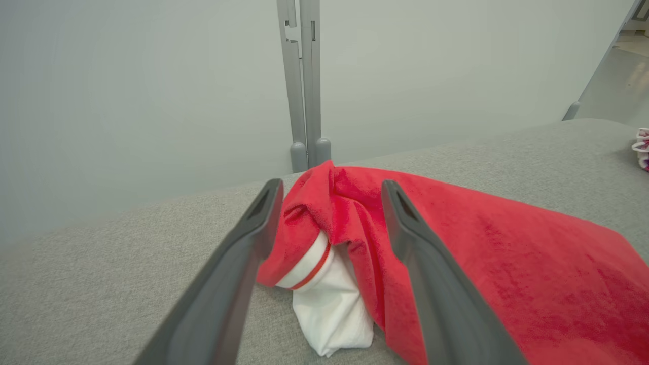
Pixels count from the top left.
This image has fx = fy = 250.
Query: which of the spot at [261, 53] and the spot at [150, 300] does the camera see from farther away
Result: The spot at [261, 53] is the more distant one.
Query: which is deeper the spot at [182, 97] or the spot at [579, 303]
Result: The spot at [182, 97], it's more distant.
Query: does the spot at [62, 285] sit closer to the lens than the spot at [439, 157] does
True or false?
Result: true
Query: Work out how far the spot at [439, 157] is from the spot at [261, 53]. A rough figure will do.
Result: Around 15 in, point to point.
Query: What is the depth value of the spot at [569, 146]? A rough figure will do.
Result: Its depth is about 15 in.
